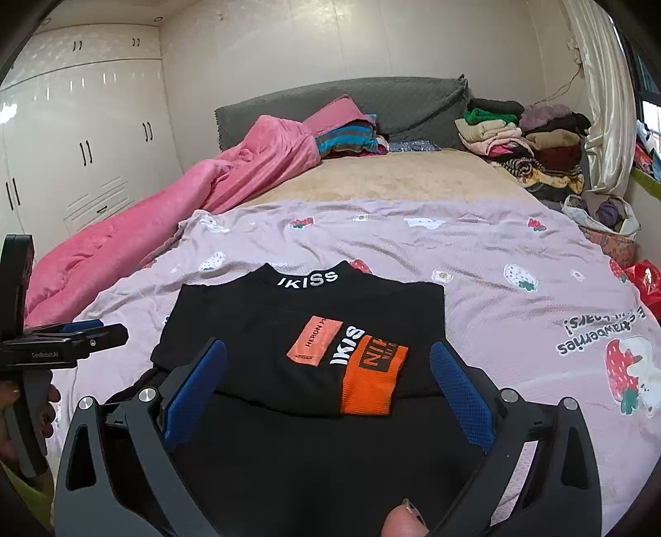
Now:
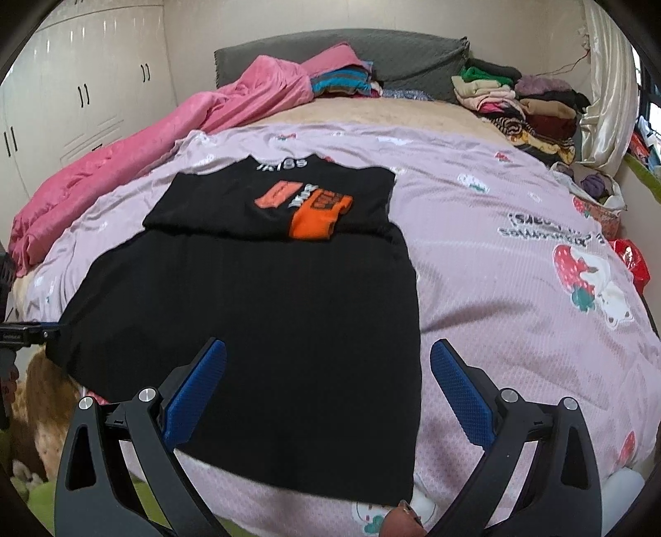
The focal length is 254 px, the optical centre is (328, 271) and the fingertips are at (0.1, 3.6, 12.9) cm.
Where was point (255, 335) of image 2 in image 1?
out of view
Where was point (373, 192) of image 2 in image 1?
[428, 330]
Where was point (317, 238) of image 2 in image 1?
[375, 414]
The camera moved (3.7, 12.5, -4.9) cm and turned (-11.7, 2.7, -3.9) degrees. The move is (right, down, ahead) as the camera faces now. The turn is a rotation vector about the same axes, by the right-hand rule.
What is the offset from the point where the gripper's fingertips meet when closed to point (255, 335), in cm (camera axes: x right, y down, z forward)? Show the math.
In image 1: out of view, so can't triangulate
Estimated depth ≈ 19.2 cm
Right of the camera ≈ -5.8 cm
Down from the camera ≈ 5.1 cm
From the fingertips = (right, down, depth) - fingertips = (-5.8, 5.1, 19.2) - (0.1, 3.6, 12.9) = (-5.9, 1.5, 6.3) cm
Between the fingers? no
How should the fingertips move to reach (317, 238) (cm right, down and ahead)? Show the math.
In image 1: (375, 414)
Lens distortion: too large to triangulate
Estimated depth ≈ 27.8 cm
Right of the camera = (x - centre x) × depth / focal length = (317 - 328) × 27.8 / 254 = -1.2 cm
Down from the camera = (y - centre y) × depth / focal length = (238 - 271) × 27.8 / 254 = -3.6 cm
From the fingertips = (right, down, depth) - fingertips = (-1.2, -3.6, 27.8) - (0.1, 3.6, 12.9) = (-1.3, -7.2, 14.9) cm
Between the fingers? no
